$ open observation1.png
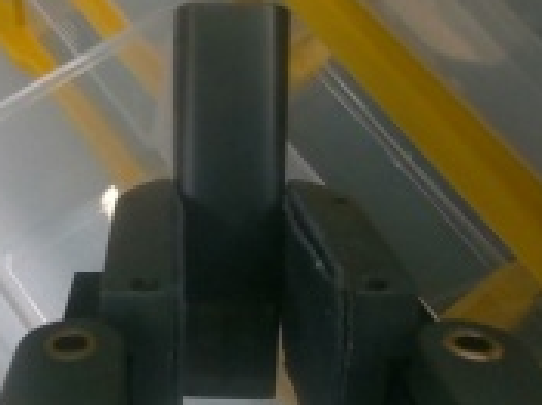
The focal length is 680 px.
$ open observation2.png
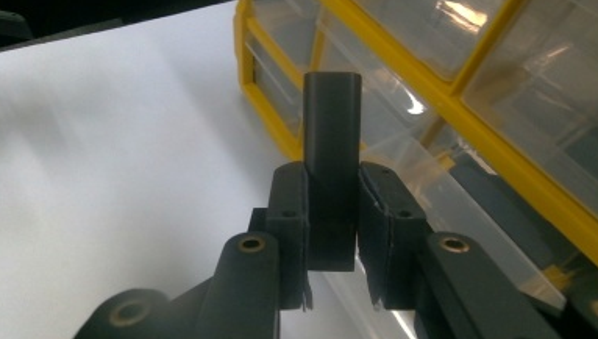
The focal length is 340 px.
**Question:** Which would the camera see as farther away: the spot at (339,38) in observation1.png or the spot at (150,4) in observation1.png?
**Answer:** Farther: the spot at (150,4) in observation1.png

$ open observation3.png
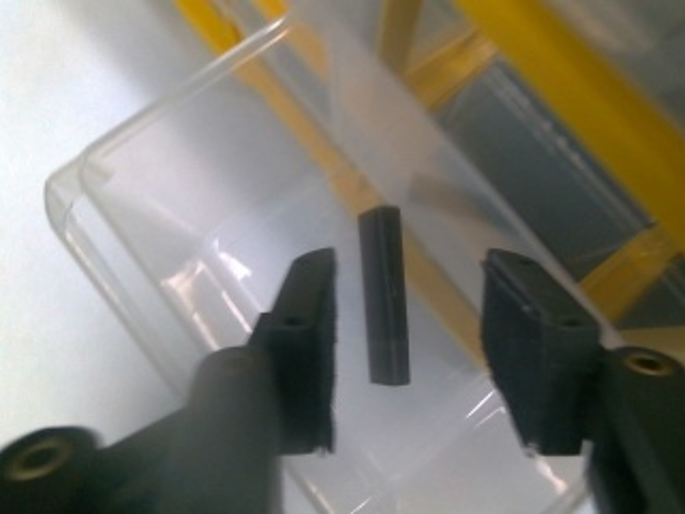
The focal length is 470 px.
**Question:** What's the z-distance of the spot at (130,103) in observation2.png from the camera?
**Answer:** Approximately 43.8 cm.

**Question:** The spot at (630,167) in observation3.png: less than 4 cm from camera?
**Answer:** no

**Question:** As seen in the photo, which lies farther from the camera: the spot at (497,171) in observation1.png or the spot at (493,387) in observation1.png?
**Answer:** The spot at (497,171) in observation1.png, it's more distant.

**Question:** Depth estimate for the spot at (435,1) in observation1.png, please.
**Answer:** Its depth is about 13.3 cm.

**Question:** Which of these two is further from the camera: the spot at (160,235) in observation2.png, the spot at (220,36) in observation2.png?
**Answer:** The spot at (220,36) in observation2.png is deeper.

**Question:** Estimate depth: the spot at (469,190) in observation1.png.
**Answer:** I'd estimate 14.6 cm.

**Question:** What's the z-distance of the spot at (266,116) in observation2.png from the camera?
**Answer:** It's 41.7 cm away.

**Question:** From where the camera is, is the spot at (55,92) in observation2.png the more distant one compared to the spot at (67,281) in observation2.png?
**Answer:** yes

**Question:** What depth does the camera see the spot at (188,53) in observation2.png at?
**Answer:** The depth is 50.1 cm.

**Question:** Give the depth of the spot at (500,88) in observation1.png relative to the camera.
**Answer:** Roughly 13.4 cm.

